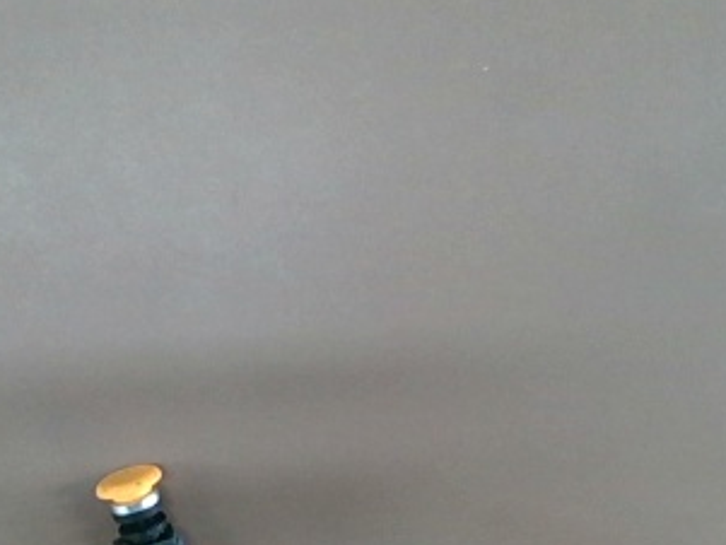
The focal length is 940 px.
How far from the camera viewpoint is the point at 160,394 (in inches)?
20.91

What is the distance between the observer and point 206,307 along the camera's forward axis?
0.536 metres

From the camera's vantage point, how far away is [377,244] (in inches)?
21.96

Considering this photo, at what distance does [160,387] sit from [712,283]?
33.8 centimetres

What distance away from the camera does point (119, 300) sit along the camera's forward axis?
525mm

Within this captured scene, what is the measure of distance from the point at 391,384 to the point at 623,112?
0.689 ft

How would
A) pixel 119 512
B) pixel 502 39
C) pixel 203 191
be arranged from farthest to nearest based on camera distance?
pixel 502 39 → pixel 203 191 → pixel 119 512

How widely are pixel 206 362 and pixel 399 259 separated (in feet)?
0.421

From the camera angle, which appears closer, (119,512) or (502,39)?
(119,512)

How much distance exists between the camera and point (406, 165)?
56.0 centimetres

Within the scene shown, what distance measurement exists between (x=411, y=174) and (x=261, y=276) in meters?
0.105

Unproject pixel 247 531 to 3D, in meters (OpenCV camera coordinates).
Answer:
(-0.069, 0.155, 0.544)

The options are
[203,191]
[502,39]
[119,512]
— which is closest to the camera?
[119,512]

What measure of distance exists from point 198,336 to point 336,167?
126mm

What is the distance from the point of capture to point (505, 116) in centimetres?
57.3

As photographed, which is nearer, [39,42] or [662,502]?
[39,42]

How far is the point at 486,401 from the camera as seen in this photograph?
574 mm

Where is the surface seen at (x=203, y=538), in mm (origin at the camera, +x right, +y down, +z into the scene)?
(-94, 158, 538)

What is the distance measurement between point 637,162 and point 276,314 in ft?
0.764

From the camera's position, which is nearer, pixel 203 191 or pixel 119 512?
pixel 119 512

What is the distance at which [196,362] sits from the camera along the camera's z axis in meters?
0.535

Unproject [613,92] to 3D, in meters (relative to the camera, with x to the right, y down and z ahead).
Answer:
(0.143, -0.104, 0.588)

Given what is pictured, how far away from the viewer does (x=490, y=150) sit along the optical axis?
1.875 feet
